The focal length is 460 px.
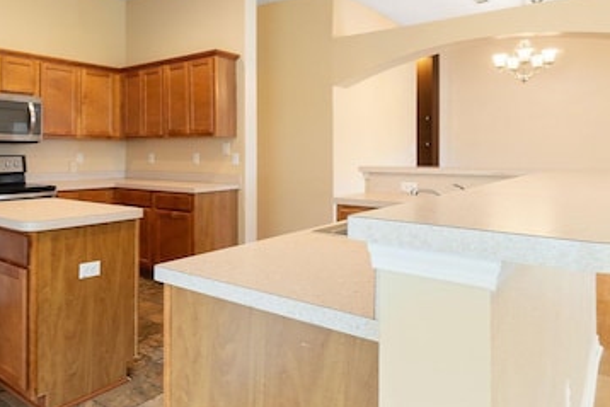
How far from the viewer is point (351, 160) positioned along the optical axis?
227 inches

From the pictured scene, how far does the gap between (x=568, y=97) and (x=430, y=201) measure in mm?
7588

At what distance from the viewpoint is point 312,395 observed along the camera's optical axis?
1.11 metres

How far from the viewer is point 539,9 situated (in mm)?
4275

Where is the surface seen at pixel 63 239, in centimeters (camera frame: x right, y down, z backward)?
(-116, 18, -208)

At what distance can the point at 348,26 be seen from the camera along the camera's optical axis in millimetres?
5503

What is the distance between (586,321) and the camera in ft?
9.18

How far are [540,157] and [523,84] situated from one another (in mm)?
1169

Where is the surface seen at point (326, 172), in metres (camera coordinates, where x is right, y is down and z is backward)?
(0.19, -0.36, -5.24)

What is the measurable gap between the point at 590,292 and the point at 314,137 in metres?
3.05

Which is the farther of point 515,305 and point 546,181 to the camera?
point 546,181

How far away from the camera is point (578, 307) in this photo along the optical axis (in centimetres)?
235

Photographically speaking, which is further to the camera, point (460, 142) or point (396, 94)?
point (460, 142)

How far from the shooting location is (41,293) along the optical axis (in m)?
2.02

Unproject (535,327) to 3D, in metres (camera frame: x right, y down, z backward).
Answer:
(0.54, 0.29, -1.32)

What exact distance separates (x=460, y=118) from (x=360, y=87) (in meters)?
3.16

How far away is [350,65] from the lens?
5.05 meters

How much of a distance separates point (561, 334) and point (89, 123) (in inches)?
174

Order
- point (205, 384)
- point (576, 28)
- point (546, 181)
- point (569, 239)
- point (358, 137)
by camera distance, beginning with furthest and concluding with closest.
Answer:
point (358, 137), point (576, 28), point (546, 181), point (205, 384), point (569, 239)

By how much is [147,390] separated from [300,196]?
10.8 ft

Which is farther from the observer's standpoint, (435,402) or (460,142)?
(460,142)

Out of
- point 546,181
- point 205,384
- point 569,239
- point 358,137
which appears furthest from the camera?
point 358,137

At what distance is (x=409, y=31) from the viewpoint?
481 centimetres
